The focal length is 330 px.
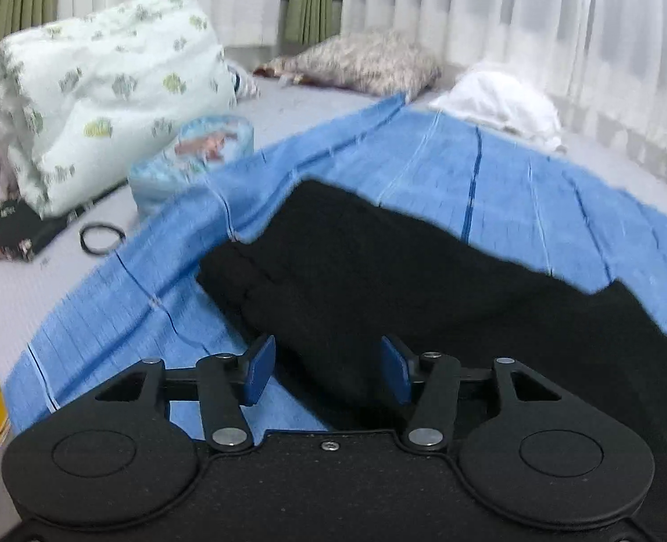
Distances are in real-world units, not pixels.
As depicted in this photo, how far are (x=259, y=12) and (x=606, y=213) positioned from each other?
151.1 centimetres

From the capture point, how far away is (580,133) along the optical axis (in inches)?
47.44

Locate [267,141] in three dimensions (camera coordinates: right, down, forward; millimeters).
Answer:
(-114, -223, 539)

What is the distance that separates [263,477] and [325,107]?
83.0cm

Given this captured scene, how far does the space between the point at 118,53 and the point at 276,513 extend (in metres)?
0.57

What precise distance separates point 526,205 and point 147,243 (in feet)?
1.53

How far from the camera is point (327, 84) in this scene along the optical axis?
0.96 metres

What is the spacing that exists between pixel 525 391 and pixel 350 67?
3.434 ft

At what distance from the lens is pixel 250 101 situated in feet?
2.61

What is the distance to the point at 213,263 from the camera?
22.0cm

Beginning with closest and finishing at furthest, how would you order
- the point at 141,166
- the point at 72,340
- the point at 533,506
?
1. the point at 533,506
2. the point at 72,340
3. the point at 141,166

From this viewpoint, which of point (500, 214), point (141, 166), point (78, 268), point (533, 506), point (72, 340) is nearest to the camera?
point (533, 506)

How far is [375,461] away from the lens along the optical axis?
0.178 ft

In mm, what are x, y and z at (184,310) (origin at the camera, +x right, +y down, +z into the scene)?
(-107, 29, 222)

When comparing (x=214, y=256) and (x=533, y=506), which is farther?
(x=214, y=256)

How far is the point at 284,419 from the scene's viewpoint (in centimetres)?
16.8

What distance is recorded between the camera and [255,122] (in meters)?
0.63

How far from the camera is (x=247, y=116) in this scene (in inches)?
26.46

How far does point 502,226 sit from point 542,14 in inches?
55.80

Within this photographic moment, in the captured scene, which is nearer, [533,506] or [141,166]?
[533,506]

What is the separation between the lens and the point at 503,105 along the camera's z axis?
0.82 m

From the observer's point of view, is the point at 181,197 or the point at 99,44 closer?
the point at 181,197

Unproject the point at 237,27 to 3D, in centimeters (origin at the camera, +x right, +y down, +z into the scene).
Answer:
(-41.2, -103.7, 110.0)
